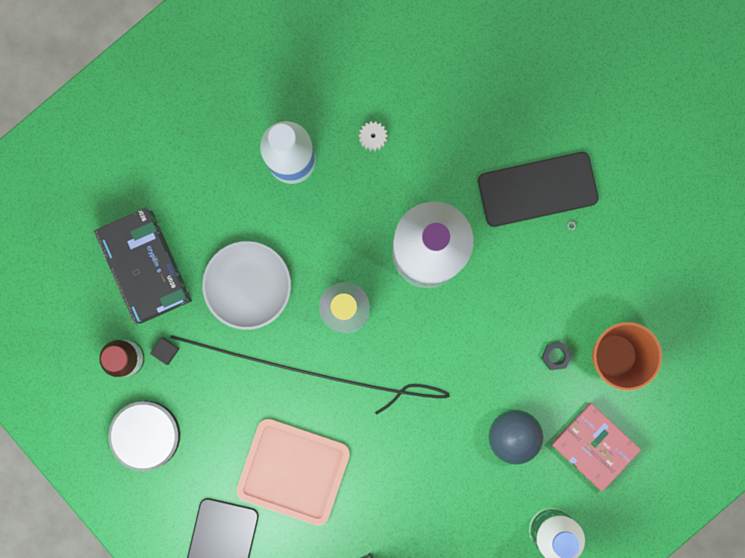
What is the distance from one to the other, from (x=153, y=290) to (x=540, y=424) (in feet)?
1.627

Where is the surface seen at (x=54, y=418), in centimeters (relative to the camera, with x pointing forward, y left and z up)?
(213.5, 39.4, -17.3)

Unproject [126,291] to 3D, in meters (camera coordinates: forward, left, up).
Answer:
(2.078, 0.297, -0.015)

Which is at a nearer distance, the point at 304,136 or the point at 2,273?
the point at 304,136

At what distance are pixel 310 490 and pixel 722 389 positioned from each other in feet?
1.724

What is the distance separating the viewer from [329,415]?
2134 mm

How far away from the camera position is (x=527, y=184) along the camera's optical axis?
2137 millimetres

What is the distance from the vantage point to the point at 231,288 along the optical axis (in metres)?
2.137

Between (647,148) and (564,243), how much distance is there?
0.158m

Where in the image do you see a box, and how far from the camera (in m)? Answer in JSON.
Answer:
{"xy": [142, 266], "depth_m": 2.079}

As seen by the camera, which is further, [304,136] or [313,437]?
[313,437]

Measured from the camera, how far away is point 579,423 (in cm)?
210.5

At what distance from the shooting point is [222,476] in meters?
2.132

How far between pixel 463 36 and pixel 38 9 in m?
1.164

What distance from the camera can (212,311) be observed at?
6.947ft

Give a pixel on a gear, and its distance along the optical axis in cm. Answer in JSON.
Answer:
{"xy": [371, 131], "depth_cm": 212.8}

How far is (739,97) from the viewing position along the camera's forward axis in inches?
84.58

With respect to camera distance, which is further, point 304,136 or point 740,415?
point 740,415

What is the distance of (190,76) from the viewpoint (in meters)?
2.151
